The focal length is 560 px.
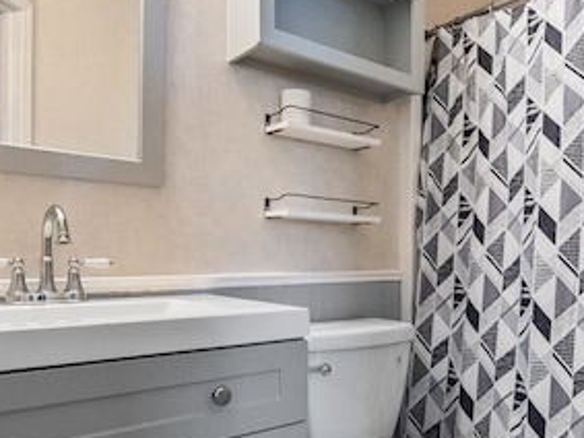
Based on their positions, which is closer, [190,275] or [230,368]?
[230,368]

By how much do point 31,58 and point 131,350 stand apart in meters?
0.80

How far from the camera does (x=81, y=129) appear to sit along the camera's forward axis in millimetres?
1443

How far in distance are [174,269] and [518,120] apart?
109 cm

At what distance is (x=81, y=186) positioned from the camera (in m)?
1.44

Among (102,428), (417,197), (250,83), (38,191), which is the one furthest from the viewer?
(417,197)

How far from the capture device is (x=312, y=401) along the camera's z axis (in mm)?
1459

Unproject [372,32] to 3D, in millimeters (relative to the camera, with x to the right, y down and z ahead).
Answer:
(288, -630, 1944)

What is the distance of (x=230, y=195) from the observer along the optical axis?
165 centimetres

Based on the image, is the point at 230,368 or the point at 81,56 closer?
the point at 230,368

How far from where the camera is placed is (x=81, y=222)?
1.43 meters

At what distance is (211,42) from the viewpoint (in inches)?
64.1

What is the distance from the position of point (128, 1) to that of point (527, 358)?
1.44m

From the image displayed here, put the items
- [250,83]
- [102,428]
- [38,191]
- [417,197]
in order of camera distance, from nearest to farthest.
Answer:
1. [102,428]
2. [38,191]
3. [250,83]
4. [417,197]

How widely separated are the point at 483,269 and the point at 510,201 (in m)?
0.23

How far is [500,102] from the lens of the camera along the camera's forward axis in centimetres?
171

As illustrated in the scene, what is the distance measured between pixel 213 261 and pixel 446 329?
2.65 feet

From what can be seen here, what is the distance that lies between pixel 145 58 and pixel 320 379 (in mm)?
934

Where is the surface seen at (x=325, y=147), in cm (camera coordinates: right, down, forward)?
(12, -22, 183)

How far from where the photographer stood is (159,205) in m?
1.53

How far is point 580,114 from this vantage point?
147 centimetres

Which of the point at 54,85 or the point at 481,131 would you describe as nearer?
the point at 54,85

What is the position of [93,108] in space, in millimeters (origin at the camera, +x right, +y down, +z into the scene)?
(-462, -258, 1460)
